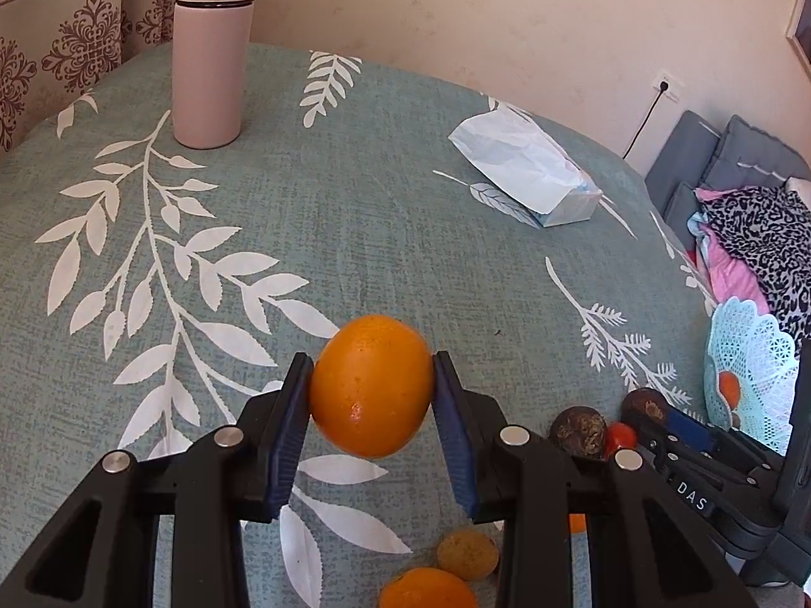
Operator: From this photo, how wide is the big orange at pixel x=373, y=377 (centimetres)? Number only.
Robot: 3.5
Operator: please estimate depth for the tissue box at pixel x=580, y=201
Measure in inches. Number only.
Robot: 13.5
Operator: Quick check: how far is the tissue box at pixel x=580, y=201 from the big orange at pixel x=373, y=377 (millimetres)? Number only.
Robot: 329
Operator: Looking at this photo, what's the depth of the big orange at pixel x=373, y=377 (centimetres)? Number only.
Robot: 10.2
